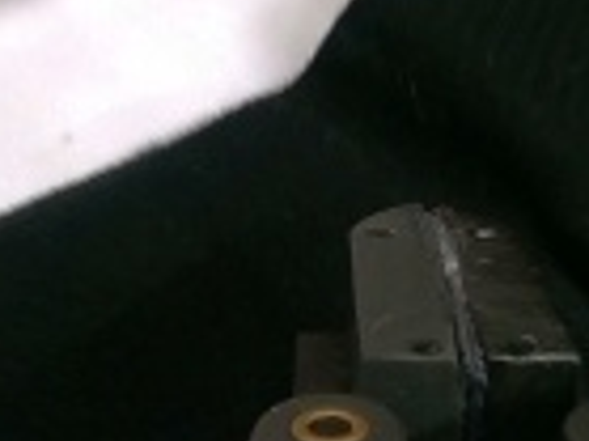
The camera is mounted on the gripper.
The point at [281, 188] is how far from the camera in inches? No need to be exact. roughly 5in
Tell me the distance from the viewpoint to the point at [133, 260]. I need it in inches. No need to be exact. roughly 4in
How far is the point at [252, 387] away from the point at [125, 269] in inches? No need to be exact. roughly 1in
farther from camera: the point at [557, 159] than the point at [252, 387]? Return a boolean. true
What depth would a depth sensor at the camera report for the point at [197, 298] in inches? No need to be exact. roughly 4in
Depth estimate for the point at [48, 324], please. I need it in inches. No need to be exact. roughly 4in
